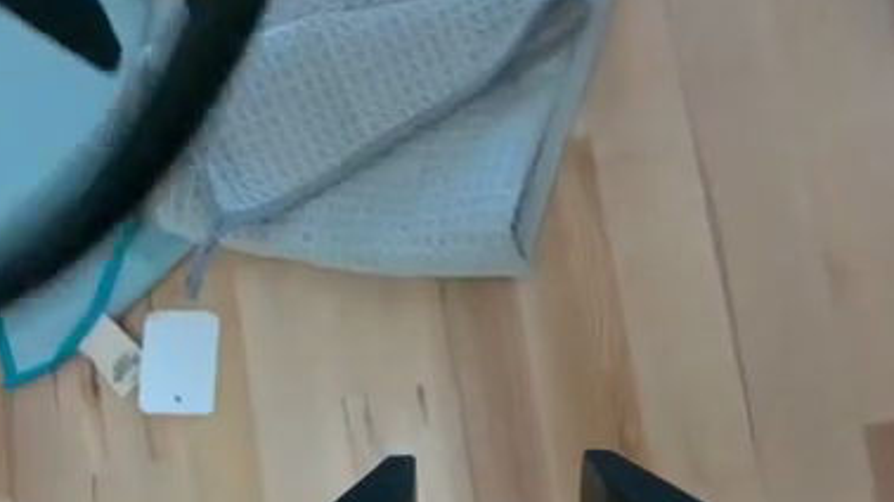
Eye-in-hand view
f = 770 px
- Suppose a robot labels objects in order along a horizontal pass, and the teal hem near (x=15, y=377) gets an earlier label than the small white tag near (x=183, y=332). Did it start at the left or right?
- Left.
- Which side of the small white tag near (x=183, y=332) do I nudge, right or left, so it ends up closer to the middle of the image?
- Left.
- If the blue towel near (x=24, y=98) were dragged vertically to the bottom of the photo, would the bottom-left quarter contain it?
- Yes.
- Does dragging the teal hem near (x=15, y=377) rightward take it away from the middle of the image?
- No.
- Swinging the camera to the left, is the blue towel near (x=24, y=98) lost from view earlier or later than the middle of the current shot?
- Later.
